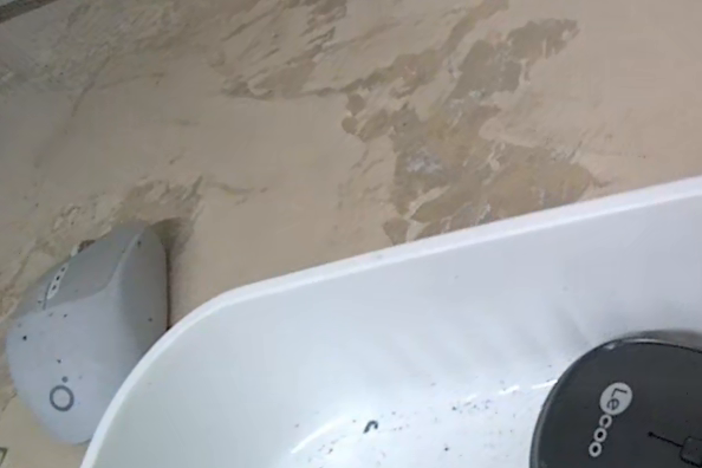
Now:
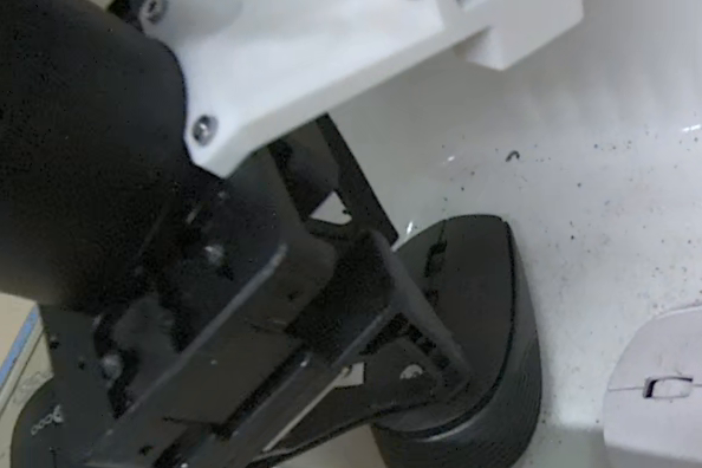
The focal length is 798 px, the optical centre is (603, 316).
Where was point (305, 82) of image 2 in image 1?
moved
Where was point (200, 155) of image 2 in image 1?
moved
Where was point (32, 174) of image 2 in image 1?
moved
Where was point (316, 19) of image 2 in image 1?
moved
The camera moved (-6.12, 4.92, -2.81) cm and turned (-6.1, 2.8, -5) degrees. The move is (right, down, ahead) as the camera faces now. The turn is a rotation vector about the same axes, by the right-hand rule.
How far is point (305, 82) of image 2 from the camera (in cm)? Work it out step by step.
In image 1: it moved, so can't triangulate
Depth by eye ≈ 16.0 cm
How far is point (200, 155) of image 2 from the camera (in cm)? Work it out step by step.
In image 1: it moved, so can't triangulate
Depth by eye ≈ 16.3 cm
